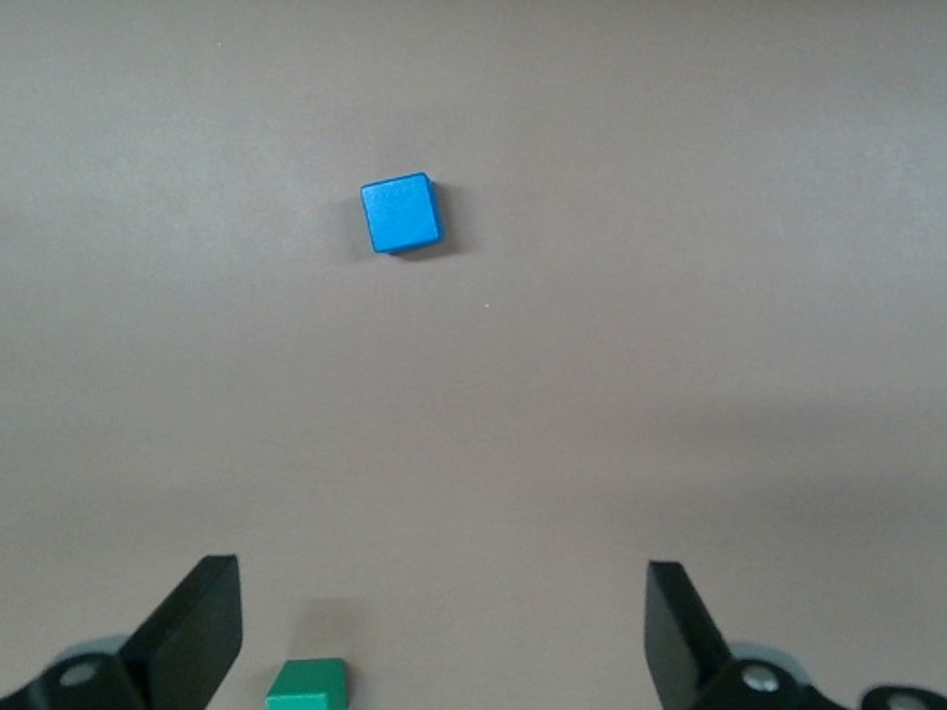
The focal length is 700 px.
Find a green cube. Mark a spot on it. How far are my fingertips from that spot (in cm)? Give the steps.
Where the fingertips would meet: at (450, 578), depth: about 16.4 cm
Green cube: at (309, 703), depth: about 55.2 cm
Forward = object depth - fingertip depth = 55.2 - 16.4 = 38.8 cm
Right of the fingertips: about -13.9 cm
Down from the fingertips: about 24.4 cm
Straight-line distance = sqrt(forward^2 + right^2 + down^2) = sqrt(38.8^2 + (-13.9)^2 + 24.4^2) = 47.9 cm
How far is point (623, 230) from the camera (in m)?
0.55
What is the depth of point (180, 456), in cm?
57.3
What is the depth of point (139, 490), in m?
0.58
